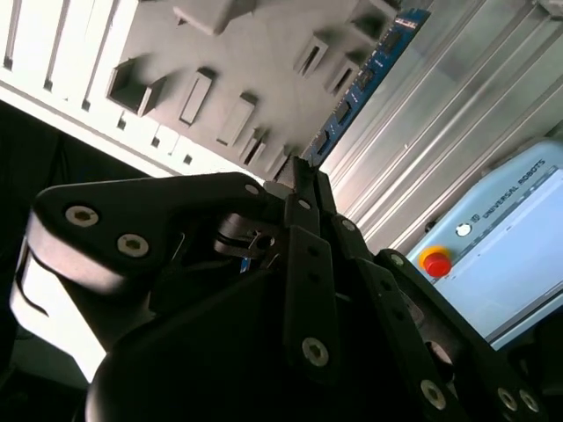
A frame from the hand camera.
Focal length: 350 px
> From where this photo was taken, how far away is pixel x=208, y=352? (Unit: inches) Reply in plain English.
I'd say 2.5 inches.
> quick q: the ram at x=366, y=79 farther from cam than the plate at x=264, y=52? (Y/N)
N
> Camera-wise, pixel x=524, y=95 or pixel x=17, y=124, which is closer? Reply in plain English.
The closer one is pixel x=524, y=95.
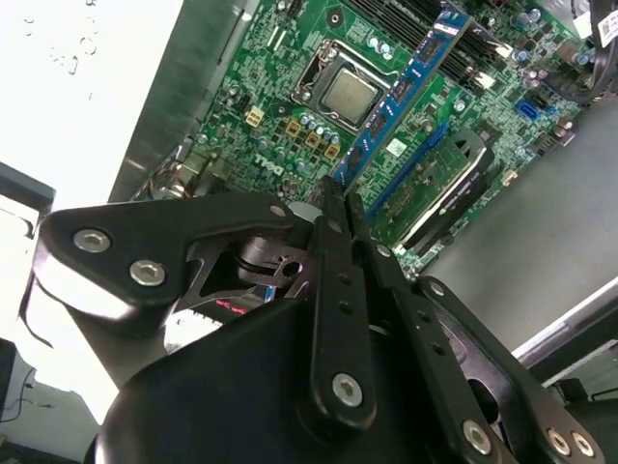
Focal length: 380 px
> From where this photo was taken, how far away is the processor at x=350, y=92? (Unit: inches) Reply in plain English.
I'd say 11.2 inches.
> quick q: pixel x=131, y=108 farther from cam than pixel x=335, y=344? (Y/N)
Y
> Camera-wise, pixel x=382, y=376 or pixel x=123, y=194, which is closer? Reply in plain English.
The closer one is pixel x=382, y=376.
